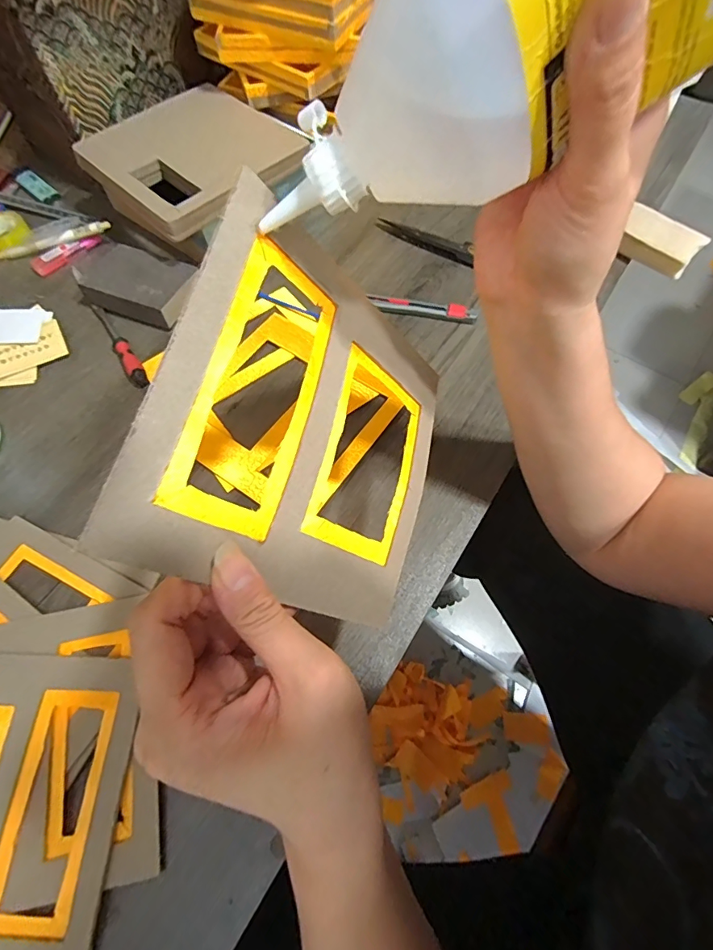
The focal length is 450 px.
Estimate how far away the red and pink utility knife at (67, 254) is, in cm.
49.7
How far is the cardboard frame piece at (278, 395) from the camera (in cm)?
22.2
